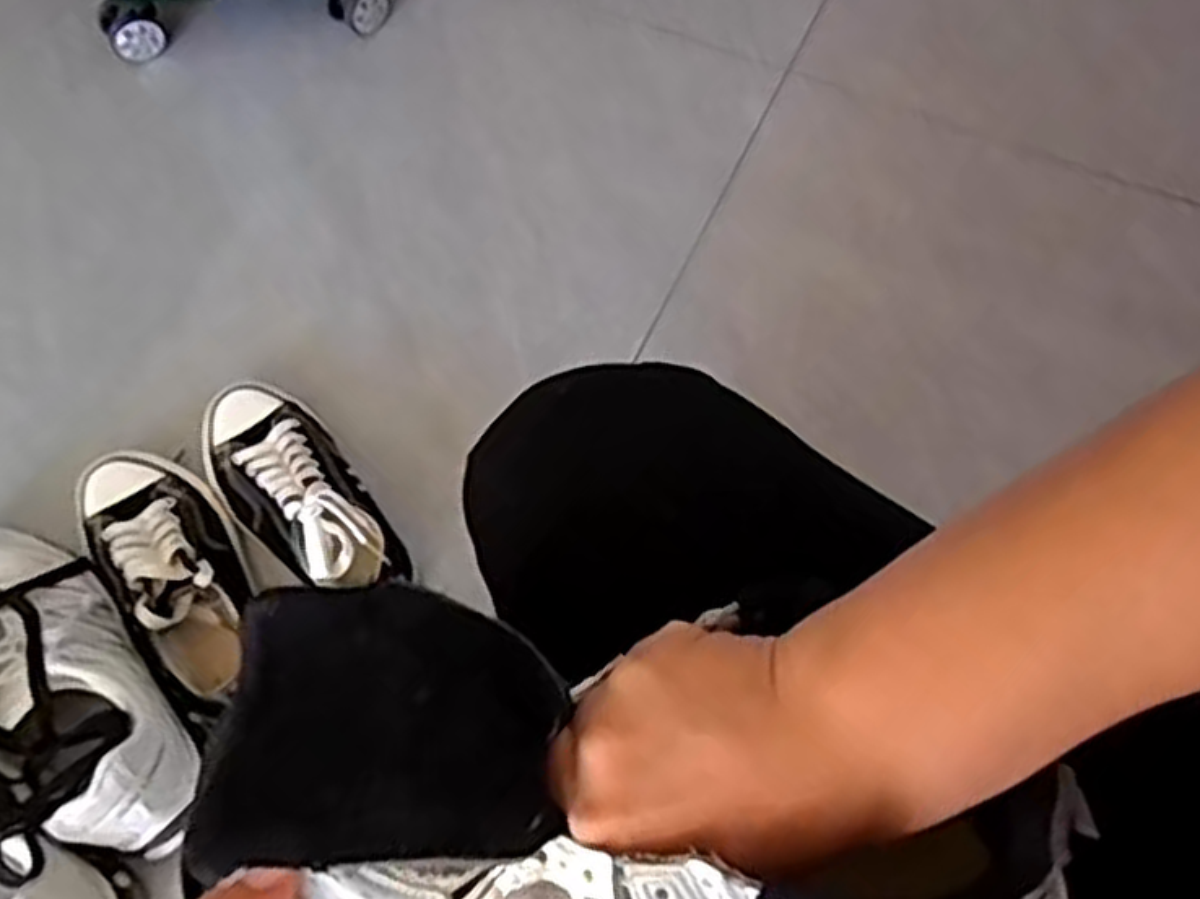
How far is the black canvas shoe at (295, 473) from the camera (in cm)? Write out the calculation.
Edges: (224, 389), (356, 587)
Real span parallel to the image plane ≈ 18.4 cm
Span in pixels = √((356 - 224)² + (587 - 389)²) = 238 px
Focal length ≈ 1050 px
Depth = focal length · real span / span in pixels = 1050 · 18.4 / 238 = 81.2 cm
